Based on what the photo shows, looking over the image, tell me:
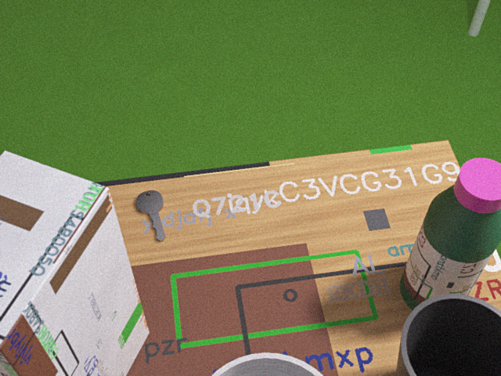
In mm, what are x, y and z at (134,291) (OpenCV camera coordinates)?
(-72, 64, 407)

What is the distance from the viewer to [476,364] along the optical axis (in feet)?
1.362

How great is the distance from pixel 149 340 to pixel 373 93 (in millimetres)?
1370

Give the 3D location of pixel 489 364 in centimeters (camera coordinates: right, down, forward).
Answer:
(14.6, 10.7, 40.2)

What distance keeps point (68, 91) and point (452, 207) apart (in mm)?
1482

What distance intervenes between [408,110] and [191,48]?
61.0 centimetres

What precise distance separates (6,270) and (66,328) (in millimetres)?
51

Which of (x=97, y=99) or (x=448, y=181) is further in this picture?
(x=97, y=99)

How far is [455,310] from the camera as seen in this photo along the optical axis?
1.299 ft

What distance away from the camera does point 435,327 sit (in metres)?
0.409

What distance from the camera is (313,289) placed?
0.484 metres

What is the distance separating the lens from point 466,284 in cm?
43.2

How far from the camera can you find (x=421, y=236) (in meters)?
0.425

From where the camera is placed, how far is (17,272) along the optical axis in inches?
11.63

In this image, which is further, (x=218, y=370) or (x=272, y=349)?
(x=272, y=349)

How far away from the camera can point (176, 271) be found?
1.615ft

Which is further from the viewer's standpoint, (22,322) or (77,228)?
(77,228)
